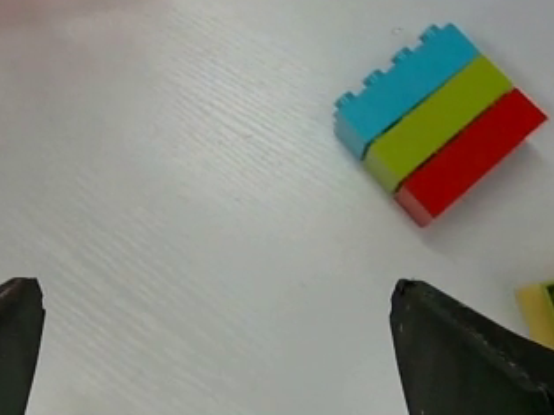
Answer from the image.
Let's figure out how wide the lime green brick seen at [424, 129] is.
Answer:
1.8 centimetres
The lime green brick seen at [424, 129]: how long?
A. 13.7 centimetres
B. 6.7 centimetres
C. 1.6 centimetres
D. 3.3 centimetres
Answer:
B.
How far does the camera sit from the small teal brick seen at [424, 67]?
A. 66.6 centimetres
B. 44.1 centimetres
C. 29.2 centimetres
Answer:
C.
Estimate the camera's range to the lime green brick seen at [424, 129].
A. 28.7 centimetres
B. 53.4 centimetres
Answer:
A.
